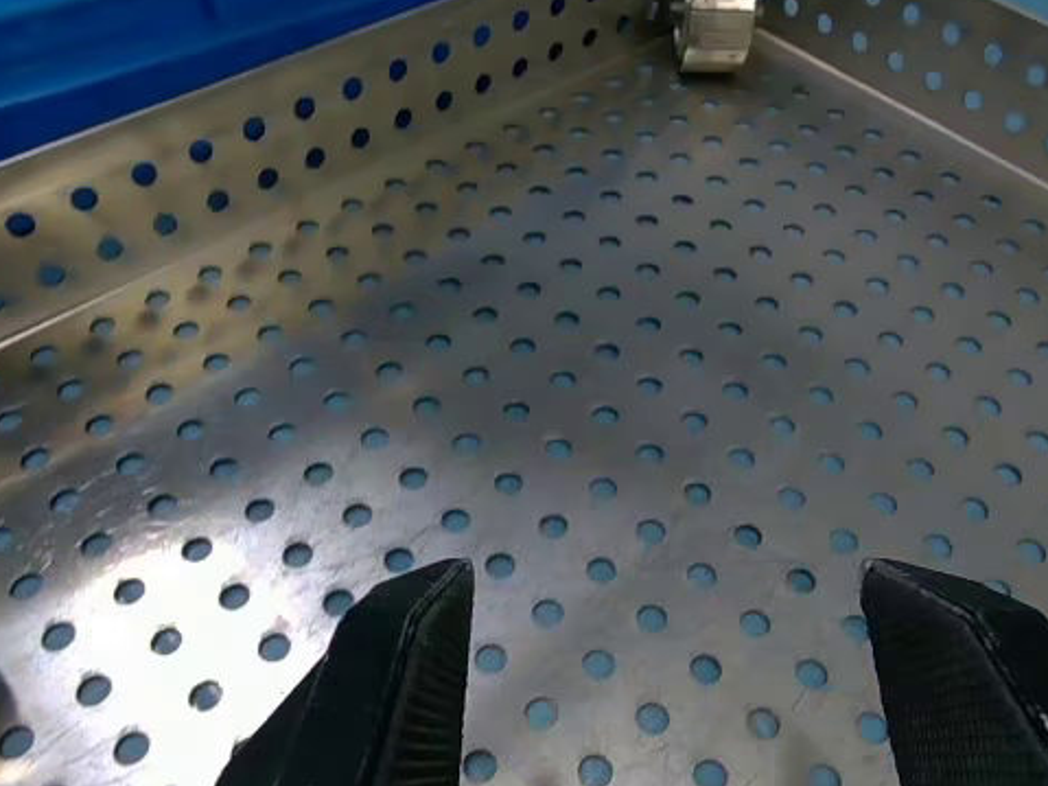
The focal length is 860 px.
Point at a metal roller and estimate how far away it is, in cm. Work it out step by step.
Pixel: (716, 16)
Edges: (674, 29), (753, 29)
Apparent size = 753 − 674 = 79 px
Real size ≈ 2.6 cm
Depth = focal length × real size / apparent size = 860 × 2.6 / 79 = 28.3 cm
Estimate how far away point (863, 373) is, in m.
0.22
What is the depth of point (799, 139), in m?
0.28
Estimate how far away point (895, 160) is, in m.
0.27
